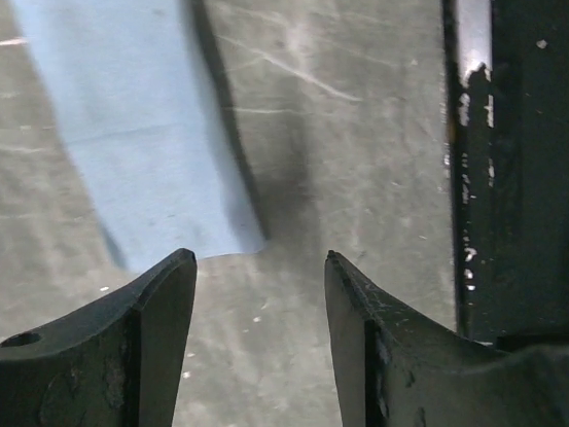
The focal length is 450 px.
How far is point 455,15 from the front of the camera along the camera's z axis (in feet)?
0.482

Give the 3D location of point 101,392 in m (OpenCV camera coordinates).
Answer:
(-0.029, 0.028, 0.069)

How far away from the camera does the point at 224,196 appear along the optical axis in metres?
0.174

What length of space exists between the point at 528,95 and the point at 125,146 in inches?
5.81

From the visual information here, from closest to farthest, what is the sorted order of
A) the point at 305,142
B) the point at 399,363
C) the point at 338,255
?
the point at 399,363 → the point at 338,255 → the point at 305,142

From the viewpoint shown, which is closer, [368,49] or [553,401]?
[553,401]

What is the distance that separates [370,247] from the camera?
0.175m

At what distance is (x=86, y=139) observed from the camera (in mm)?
172

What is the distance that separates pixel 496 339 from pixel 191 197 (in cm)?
13.4

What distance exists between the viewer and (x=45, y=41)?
16.2cm

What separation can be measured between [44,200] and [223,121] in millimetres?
84

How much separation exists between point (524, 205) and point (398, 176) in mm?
46

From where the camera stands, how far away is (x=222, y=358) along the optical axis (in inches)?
7.74

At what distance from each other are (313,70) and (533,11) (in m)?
0.074

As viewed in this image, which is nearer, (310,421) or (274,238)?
(274,238)

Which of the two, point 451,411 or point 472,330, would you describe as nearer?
point 451,411

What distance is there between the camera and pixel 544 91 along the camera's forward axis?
15.0 cm

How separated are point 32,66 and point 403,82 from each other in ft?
0.455

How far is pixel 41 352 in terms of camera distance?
6.5cm

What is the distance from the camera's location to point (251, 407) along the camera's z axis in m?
0.203

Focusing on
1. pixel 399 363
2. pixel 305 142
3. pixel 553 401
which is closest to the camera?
pixel 553 401

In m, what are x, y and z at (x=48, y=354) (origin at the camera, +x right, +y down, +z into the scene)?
(-0.033, 0.020, 0.062)

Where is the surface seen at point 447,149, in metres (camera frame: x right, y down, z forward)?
(0.059, -0.023, 0.161)
